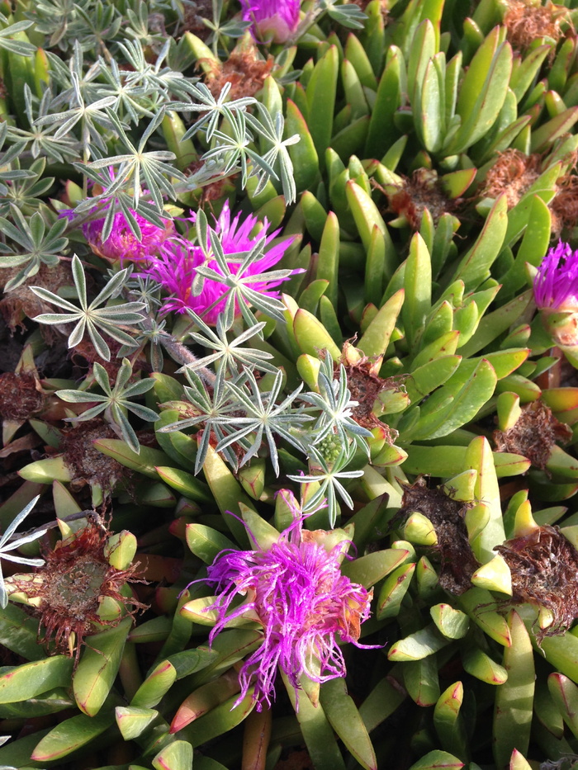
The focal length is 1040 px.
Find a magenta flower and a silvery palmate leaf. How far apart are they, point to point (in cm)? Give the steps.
Magenta flower: pixel (291, 606), depth ≈ 32.9 cm
Silvery palmate leaf: pixel (92, 311), depth ≈ 34.2 cm
Offset in the image plane ≈ 11.4 cm
Depth offset = 34.2 − 32.9 = 1.3 cm
Total distance = √(offset in the image plane² + depth offset²) = √(11.4² + 1.3²) = 11.5 cm
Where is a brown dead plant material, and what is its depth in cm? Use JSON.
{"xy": [77, 588], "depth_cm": 34.1}
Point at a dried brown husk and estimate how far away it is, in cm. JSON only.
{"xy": [444, 532], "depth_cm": 35.8}
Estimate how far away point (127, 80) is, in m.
0.363
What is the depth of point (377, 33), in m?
0.460
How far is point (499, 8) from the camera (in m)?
0.460
